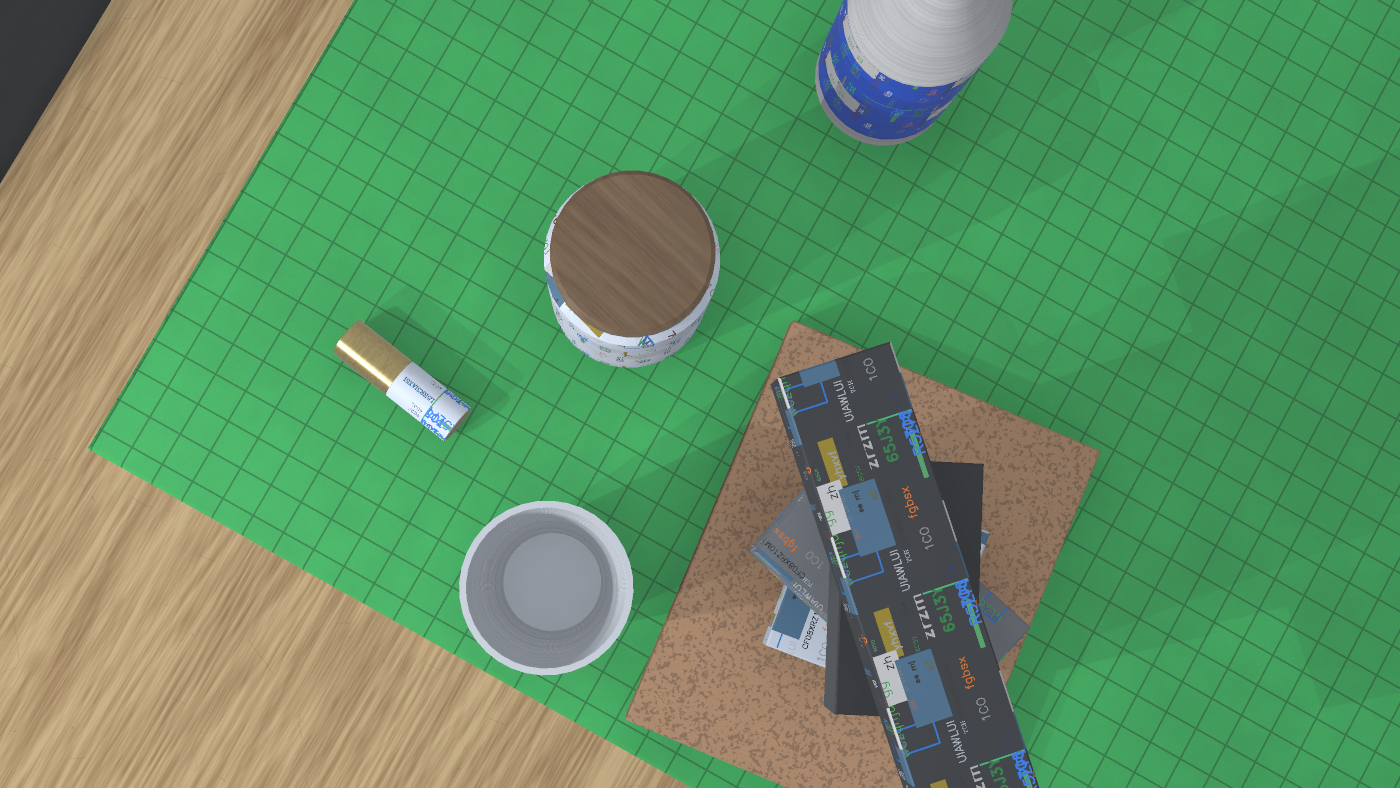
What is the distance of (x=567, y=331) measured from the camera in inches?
35.17

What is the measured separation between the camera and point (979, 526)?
80.4 centimetres

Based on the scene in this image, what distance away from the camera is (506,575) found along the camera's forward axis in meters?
0.922

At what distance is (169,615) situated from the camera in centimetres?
153.5

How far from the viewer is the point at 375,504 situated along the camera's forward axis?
92.5 centimetres

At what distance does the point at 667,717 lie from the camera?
904 mm

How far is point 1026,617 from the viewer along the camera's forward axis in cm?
91.6

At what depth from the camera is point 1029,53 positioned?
958 millimetres

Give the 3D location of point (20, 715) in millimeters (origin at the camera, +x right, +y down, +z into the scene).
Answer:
(-553, 261, 1524)

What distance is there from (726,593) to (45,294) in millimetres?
865

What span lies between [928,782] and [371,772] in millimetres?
871

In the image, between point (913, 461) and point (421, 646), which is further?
point (421, 646)

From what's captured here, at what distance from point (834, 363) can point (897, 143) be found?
219mm

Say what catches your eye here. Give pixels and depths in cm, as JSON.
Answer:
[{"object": "cup", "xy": [546, 588], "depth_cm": 92.2}]

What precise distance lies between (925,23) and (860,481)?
0.630 feet

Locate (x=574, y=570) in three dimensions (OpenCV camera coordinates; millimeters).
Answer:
(-62, 87, 924)

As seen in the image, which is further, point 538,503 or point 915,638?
point 538,503

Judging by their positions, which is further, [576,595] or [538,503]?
[576,595]
